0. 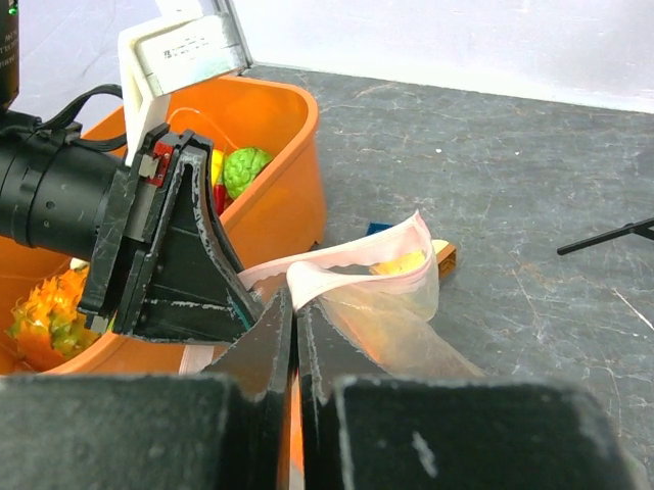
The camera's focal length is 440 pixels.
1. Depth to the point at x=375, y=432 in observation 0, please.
3.2 centimeters
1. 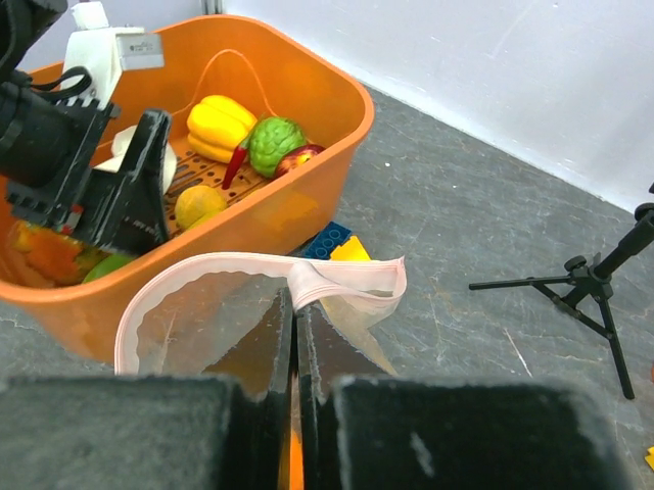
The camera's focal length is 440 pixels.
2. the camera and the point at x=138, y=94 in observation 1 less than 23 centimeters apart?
no
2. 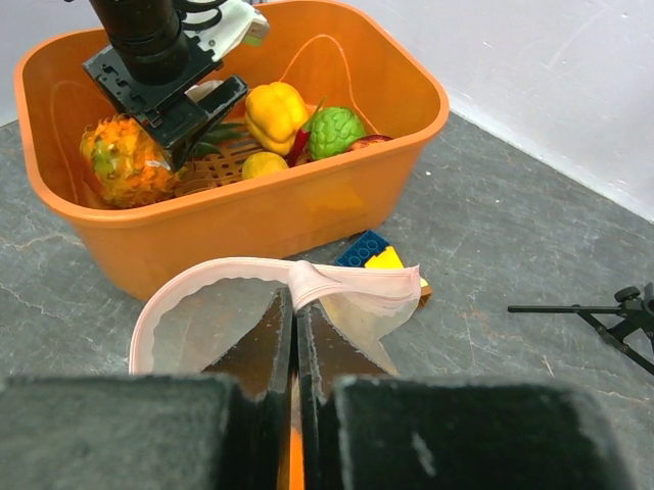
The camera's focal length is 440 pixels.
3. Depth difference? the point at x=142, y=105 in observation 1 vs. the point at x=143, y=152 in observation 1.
24.4 centimeters
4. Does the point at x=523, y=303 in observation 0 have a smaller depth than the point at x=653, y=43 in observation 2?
yes
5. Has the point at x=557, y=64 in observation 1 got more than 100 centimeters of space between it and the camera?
no
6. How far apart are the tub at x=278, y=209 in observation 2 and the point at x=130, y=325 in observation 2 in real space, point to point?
20.0 centimeters
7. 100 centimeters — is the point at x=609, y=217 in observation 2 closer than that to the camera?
yes
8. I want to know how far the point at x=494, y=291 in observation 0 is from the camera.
45.5 centimeters
